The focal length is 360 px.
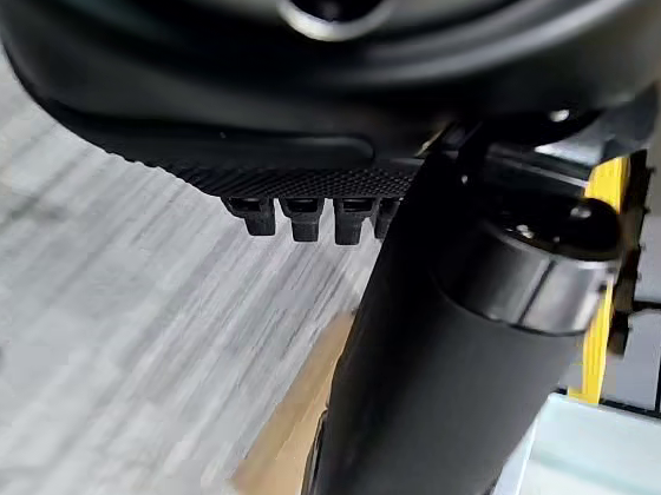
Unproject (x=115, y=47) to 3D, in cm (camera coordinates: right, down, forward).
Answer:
(-2.7, -2.5, 4.7)

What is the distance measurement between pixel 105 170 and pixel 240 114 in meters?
0.63

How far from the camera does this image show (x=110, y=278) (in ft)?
1.95

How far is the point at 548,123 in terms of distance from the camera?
0.06m

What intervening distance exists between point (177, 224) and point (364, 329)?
66.6 centimetres

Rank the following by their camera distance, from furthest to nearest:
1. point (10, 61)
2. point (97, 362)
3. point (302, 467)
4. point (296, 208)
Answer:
point (302, 467) > point (97, 362) > point (296, 208) > point (10, 61)

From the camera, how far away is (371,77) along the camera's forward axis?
4.8 cm

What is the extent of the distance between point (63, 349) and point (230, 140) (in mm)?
654

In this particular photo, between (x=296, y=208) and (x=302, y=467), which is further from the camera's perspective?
(x=302, y=467)

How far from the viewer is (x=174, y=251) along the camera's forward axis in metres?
0.67

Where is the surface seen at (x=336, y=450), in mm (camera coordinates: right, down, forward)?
(2, 49, 83)

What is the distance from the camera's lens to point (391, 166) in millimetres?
69

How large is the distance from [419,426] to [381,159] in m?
0.05

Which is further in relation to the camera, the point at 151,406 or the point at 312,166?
the point at 151,406

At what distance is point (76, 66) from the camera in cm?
5.0

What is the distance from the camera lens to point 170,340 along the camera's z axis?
0.68 metres

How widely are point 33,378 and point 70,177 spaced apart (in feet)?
1.00

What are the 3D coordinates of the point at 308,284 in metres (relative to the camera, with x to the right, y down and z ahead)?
(-0.058, 0.102, 0.949)

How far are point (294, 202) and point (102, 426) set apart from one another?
669 mm

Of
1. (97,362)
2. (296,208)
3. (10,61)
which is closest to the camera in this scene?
(10,61)

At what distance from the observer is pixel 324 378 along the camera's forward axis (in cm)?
91.9

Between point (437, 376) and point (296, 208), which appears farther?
point (296, 208)

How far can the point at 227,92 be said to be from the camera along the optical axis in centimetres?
5.2
